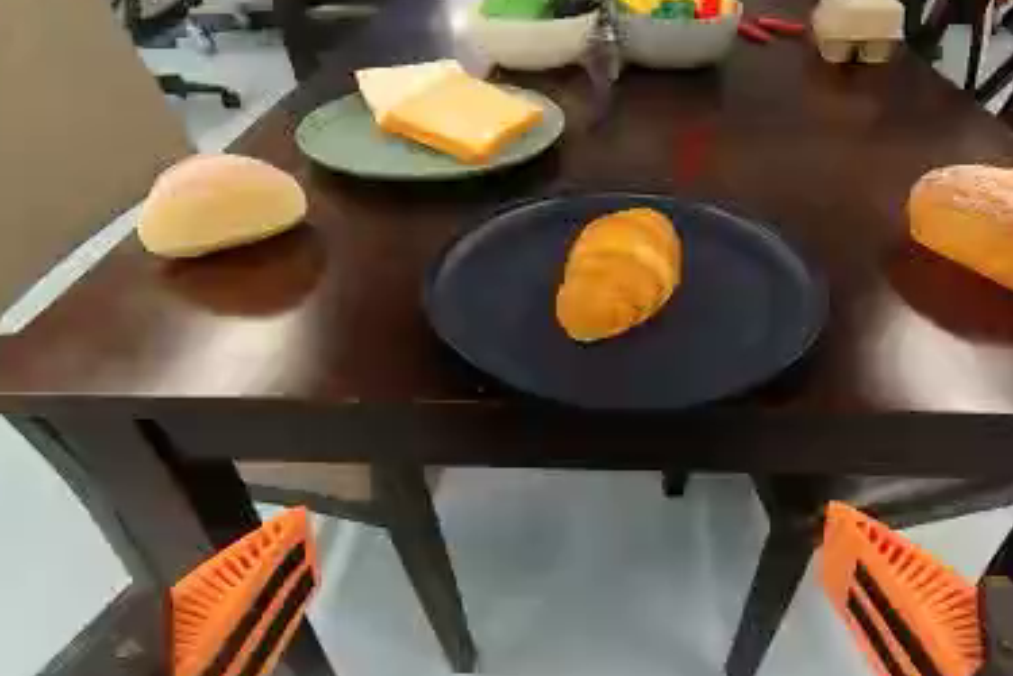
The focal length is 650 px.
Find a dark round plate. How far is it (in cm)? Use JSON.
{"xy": [744, 315], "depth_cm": 38.7}
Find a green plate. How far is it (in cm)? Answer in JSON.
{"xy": [341, 139], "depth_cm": 55.7}
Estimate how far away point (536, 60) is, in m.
0.730
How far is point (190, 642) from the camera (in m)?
0.128
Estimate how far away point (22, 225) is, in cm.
65.8
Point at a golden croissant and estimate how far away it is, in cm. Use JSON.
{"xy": [625, 260], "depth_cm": 36.8}
